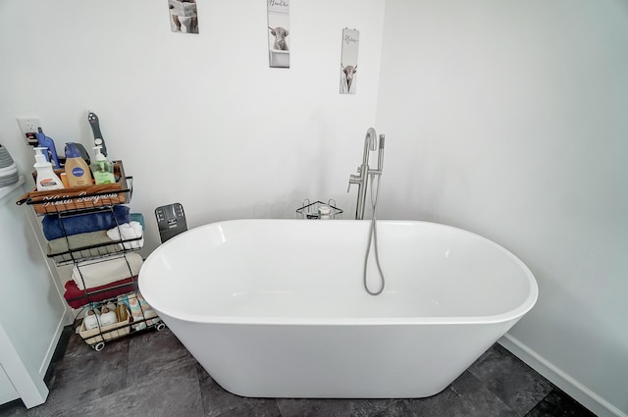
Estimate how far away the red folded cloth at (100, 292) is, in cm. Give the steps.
Endpoints: (63, 294), (135, 289)
True span ≈ 34.1 cm
Apparent span = √((135 - 63)² + (294 - 289)²) = 72 px
Focal length ≈ 280 px
Depth = focal length × true span / apparent span = 280 × 34.1 / 72 = 132.6 cm
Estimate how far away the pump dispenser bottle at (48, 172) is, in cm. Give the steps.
Endpoints: (44, 147), (50, 190)
True span ≈ 17.0 cm
Apparent span = √((50 - 44)² + (190 - 147)²) = 43 px
Depth = focal length × true span / apparent span = 280 × 17.0 / 43 = 110.7 cm
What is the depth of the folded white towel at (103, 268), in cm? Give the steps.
Endpoints: (71, 278), (143, 261)
True span ≈ 34.9 cm
Apparent span = √((143 - 71)² + (278 - 261)²) = 74 px
Depth = focal length × true span / apparent span = 280 × 34.9 / 74 = 132.1 cm
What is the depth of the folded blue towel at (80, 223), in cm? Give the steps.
Endpoints: (42, 228), (129, 216)
True span ≈ 37.3 cm
Apparent span = √((129 - 42)² + (228 - 216)²) = 88 px
Depth = focal length × true span / apparent span = 280 × 37.3 / 88 = 118.7 cm
